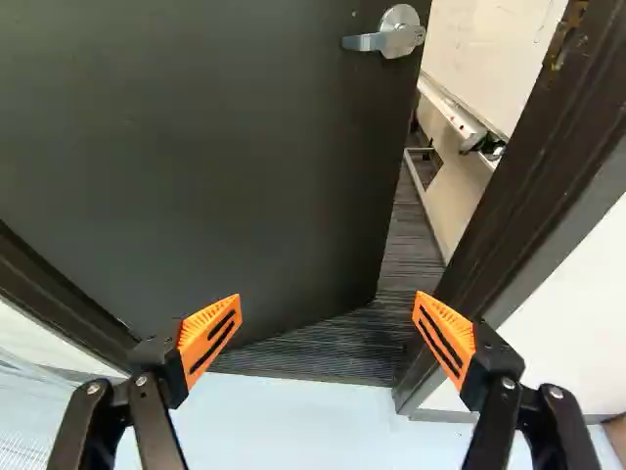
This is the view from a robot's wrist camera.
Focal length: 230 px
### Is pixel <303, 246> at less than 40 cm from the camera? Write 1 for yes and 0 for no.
0

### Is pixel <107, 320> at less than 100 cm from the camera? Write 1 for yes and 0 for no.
1

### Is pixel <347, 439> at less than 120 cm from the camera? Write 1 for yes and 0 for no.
1

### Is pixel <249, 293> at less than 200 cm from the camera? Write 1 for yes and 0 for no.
1

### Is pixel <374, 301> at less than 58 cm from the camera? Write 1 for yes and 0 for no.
0

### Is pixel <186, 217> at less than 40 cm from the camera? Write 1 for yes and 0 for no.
0

